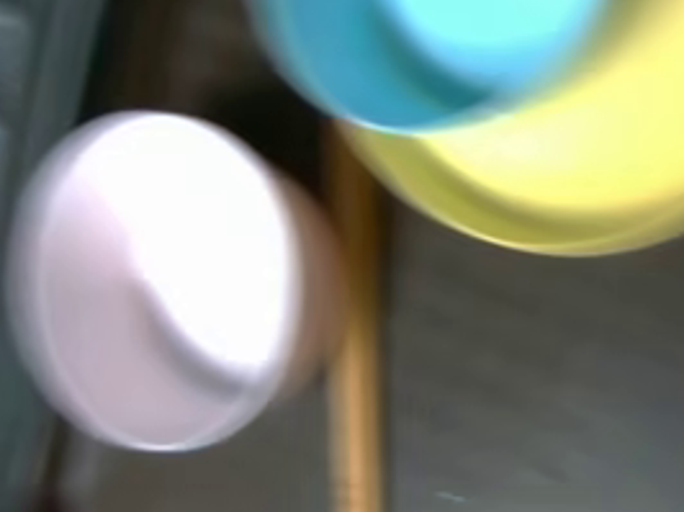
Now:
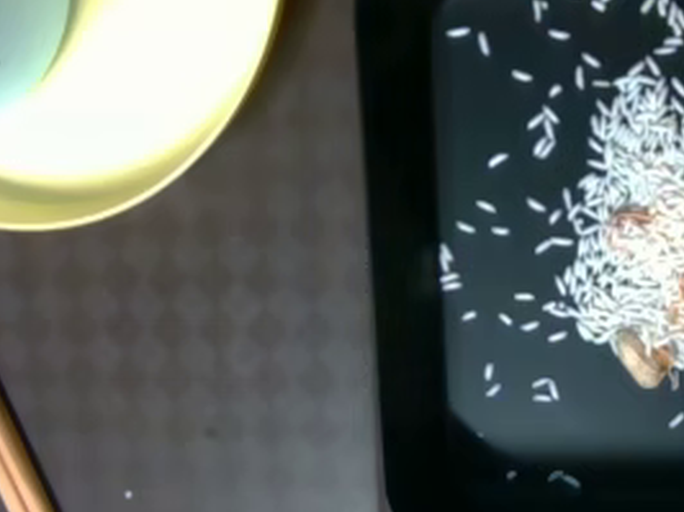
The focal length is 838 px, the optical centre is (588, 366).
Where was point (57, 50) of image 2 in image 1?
[568, 88]
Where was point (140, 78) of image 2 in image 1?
[632, 137]
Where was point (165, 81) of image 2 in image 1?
[656, 147]
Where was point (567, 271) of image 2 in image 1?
out of view
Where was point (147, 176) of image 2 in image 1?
[606, 227]
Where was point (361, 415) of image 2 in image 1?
out of view
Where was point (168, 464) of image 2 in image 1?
[505, 487]
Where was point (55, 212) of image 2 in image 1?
[509, 230]
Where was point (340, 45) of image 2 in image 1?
out of view
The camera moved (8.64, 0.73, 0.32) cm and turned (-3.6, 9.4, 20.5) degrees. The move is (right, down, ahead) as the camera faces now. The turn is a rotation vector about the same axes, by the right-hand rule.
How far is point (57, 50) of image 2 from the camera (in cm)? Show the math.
In image 1: (568, 88)
Lens distortion: too large to triangulate
Estimated depth ≈ 27.5 cm
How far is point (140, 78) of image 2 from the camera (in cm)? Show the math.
In image 1: (632, 137)
Lens distortion: small
Without the rotation = (632, 137) rotated by (3.6, -9.4, -20.5) degrees = (401, 101)
Parallax in x = 401 - 140 = 261 px
Pixels from centre = 401 - 588 = -187 px
Depth = (focal length · move right - pixels from centre · move ahead) / parallax = (838 · 8.64 - (-187) · 0.32) / 261 = (7240.32 - (-59.84)) / 261 = 7300.16 / 261 = 28.0 cm
